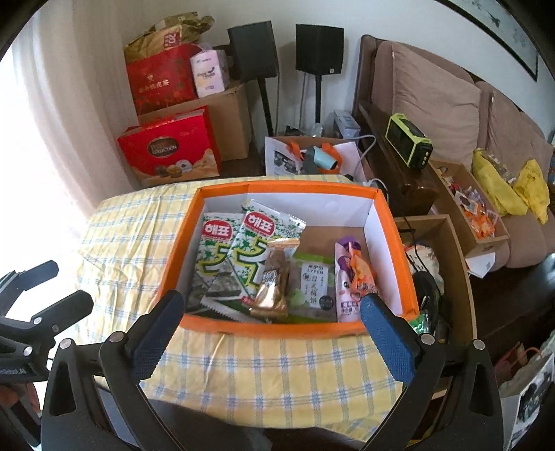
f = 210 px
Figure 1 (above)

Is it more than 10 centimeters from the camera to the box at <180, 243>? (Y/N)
Y.

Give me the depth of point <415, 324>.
About 34.2 centimeters.

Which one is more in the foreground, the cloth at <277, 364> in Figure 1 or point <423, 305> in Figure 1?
The cloth at <277, 364> in Figure 1.

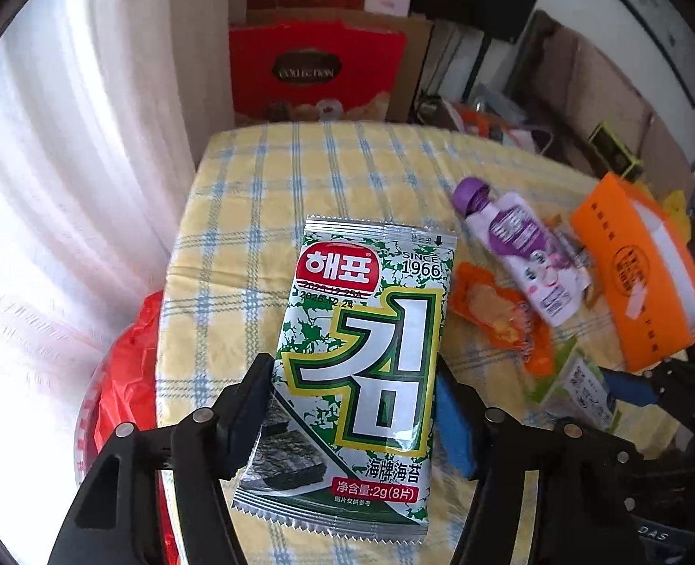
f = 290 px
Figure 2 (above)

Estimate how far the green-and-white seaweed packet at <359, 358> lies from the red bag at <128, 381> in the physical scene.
About 23.1 centimeters.

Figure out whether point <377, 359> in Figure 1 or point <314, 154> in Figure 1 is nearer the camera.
Point <377, 359> in Figure 1.

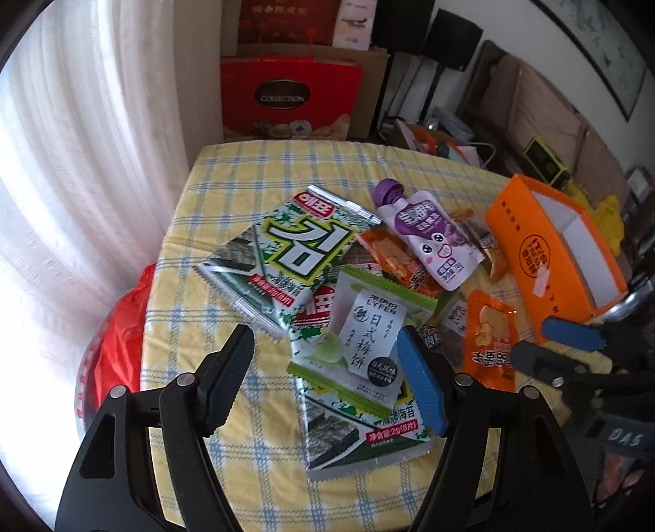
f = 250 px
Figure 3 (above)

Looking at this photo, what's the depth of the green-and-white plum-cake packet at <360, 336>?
About 13.9 centimeters.

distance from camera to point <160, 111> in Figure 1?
About 56.6 centimeters.

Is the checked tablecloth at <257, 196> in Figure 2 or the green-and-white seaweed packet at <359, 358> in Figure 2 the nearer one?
The green-and-white seaweed packet.

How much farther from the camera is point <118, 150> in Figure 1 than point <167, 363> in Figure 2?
41.9 centimeters.

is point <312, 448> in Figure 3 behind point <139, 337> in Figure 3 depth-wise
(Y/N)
N.

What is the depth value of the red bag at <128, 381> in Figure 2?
About 19.4 centimeters.

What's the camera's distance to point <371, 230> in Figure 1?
About 27.4 centimeters.

